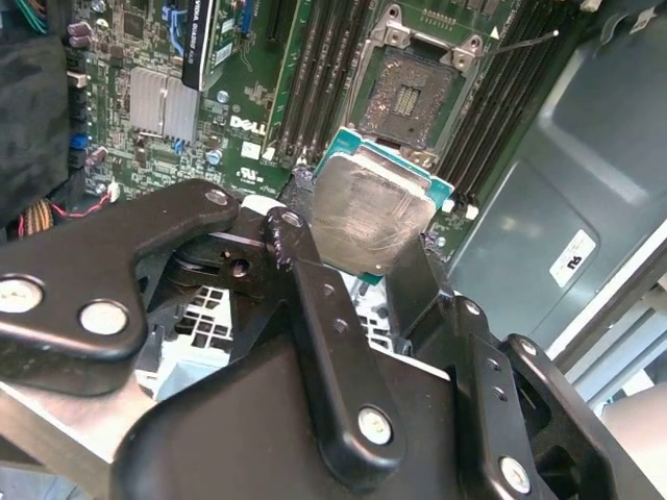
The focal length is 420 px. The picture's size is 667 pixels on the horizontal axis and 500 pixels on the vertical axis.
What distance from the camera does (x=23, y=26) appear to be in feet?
0.74

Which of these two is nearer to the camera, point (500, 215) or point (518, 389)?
point (518, 389)

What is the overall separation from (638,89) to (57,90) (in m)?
0.33

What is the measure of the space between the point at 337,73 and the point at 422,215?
6.63 inches

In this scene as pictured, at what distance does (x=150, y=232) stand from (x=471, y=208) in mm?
275

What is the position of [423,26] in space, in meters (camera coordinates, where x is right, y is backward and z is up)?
(0.058, -0.257, 0.139)

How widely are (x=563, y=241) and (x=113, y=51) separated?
302 mm

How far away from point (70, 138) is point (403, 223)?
0.880ft

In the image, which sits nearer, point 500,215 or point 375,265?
point 375,265

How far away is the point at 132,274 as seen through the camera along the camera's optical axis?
0.07 m

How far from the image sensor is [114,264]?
68mm

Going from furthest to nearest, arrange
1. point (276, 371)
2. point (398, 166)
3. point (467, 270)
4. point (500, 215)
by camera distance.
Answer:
1. point (467, 270)
2. point (500, 215)
3. point (398, 166)
4. point (276, 371)

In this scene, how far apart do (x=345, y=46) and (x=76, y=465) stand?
0.871 ft

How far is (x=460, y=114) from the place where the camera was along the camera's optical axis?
0.29 m

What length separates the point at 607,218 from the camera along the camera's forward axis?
0.680ft

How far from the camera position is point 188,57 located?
206 millimetres

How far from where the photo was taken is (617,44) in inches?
9.23

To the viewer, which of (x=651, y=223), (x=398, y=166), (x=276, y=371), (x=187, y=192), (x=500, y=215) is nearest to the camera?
(x=276, y=371)

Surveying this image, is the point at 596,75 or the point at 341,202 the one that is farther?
the point at 596,75

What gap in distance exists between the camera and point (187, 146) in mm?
304

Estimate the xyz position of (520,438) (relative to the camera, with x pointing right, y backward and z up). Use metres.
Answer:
(0.034, -0.074, -0.035)

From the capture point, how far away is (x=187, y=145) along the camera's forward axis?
30.4 cm

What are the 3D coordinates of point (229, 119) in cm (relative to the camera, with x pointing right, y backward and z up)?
(-7.2, -29.3, 9.2)
